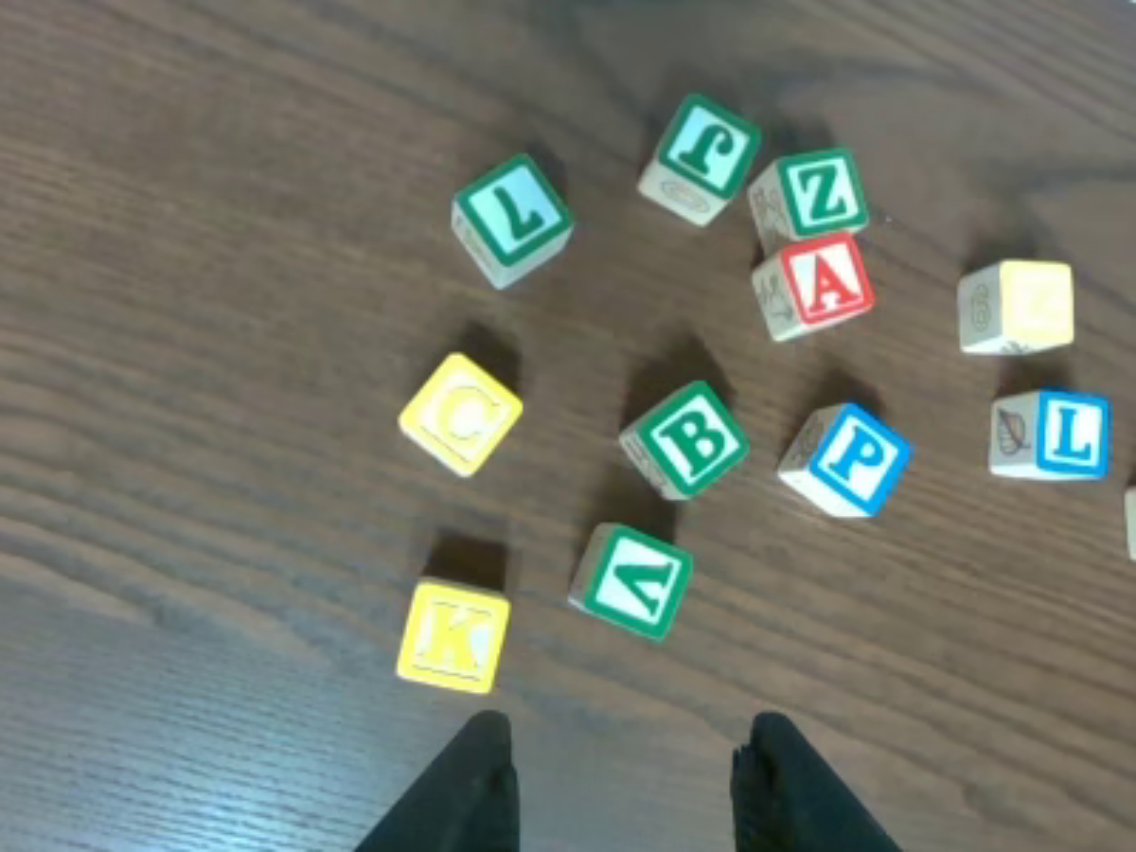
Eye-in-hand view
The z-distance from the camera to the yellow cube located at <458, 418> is 0.30 m.
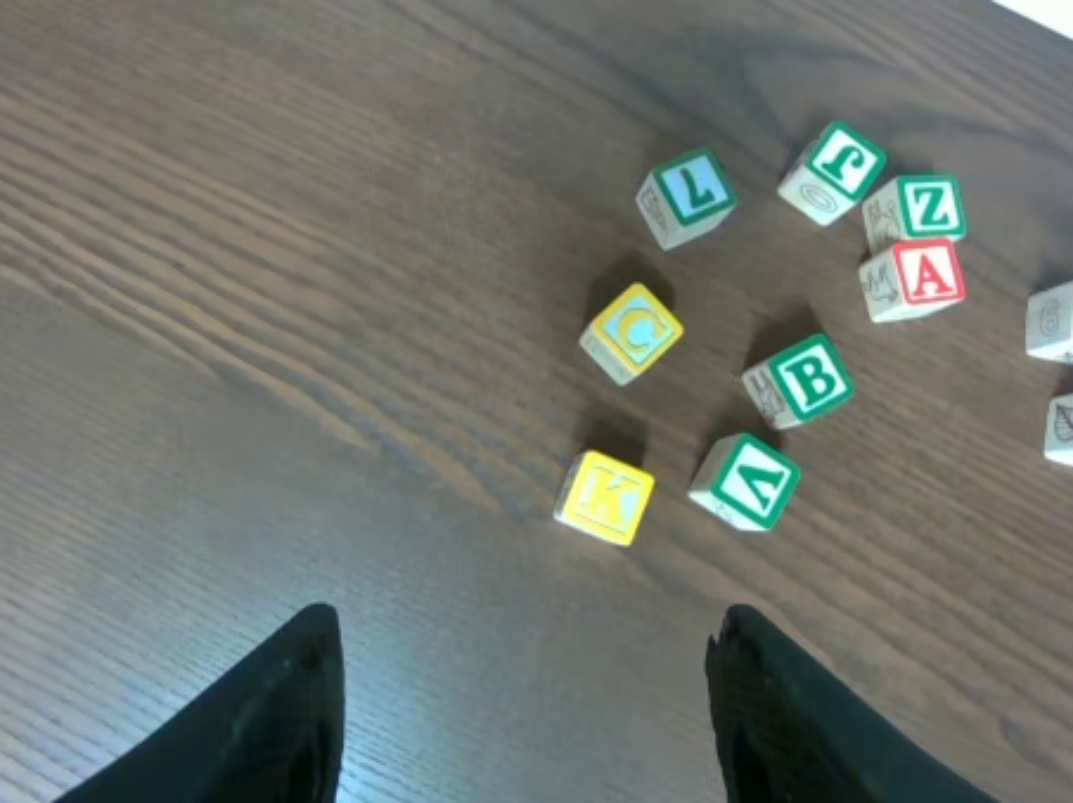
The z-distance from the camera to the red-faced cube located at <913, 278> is 0.34 m.
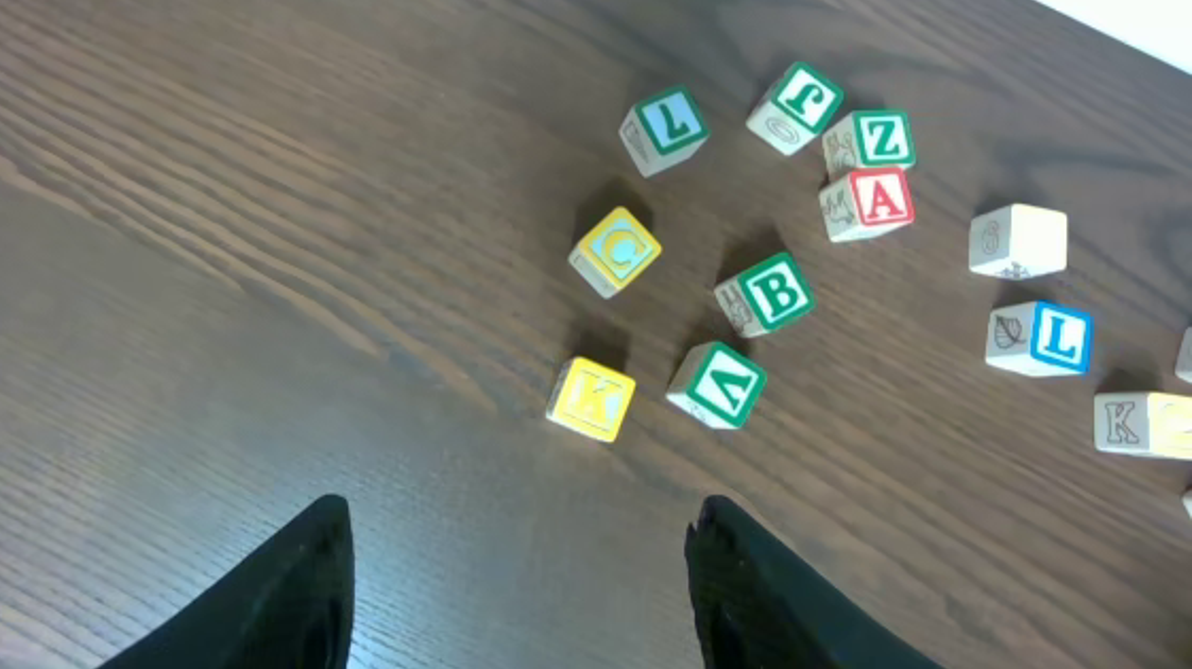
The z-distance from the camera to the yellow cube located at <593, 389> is 0.31 m.
